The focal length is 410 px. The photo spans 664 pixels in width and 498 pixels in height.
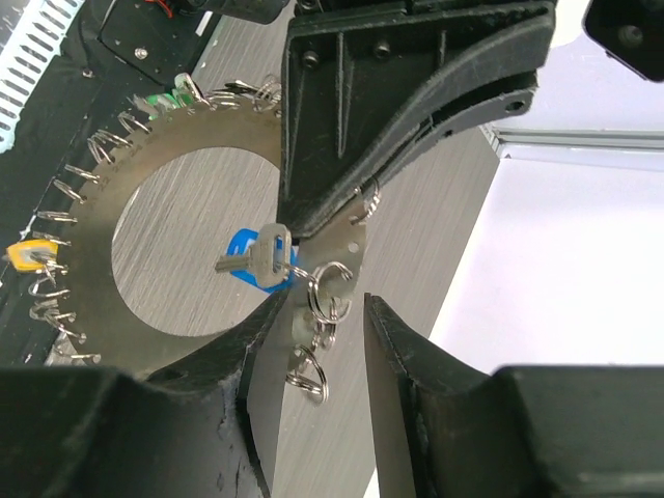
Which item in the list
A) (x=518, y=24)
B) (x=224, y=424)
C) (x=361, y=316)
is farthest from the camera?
(x=361, y=316)

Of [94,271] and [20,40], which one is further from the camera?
[20,40]

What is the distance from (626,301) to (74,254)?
86.6 centimetres

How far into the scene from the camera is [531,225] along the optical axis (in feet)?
2.93

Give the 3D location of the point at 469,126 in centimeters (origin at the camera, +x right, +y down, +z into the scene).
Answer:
(6.2, -5.6, 18.4)

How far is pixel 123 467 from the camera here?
37mm

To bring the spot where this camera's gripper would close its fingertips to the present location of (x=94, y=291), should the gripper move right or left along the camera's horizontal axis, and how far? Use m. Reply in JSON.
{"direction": "left", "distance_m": 0.105}

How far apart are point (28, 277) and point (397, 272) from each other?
0.57 m

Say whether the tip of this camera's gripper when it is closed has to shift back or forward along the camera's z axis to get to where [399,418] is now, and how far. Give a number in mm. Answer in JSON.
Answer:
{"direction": "back", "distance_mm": 81}

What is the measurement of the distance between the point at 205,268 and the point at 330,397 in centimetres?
36.3

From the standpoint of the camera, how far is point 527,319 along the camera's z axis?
0.83 meters

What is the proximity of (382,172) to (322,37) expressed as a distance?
58 millimetres

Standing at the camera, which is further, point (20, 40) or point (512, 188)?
point (512, 188)

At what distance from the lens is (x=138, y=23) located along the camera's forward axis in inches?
15.05

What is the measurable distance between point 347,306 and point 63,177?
0.34 metres

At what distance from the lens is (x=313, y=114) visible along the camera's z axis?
168 millimetres

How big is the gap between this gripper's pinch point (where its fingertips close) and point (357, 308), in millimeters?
573

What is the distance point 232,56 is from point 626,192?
789 millimetres

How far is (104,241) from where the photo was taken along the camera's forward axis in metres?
0.19

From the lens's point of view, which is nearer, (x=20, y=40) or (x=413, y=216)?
(x=20, y=40)

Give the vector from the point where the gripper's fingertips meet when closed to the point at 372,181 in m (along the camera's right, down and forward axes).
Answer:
(0.019, -0.046, 0.020)

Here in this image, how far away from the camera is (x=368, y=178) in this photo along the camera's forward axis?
169 mm

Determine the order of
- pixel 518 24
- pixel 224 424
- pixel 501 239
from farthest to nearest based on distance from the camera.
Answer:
1. pixel 501 239
2. pixel 518 24
3. pixel 224 424

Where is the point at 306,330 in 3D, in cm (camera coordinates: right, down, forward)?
(-1.0, 3.0, 15.1)

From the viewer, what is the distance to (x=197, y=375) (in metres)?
0.07

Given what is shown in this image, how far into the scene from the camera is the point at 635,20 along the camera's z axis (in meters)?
0.15

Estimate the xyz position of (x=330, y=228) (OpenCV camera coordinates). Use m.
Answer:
(-0.001, -0.008, 0.166)
